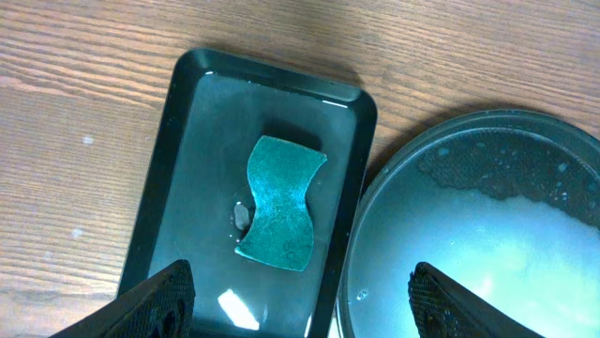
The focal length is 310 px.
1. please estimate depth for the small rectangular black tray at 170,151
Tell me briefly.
About 29.1 cm from the camera.
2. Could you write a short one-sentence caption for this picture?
A small teal piece lies in a dark tray beside a round dark dish on a wooden surface.
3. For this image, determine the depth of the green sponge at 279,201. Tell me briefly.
Close to 28.1 cm.
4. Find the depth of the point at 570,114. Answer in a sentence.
I'd estimate 34.4 cm.
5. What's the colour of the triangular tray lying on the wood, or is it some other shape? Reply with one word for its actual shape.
Rectangular
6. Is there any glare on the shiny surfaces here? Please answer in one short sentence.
Yes, bright light reflects off the round dish and off a spot in the tray.
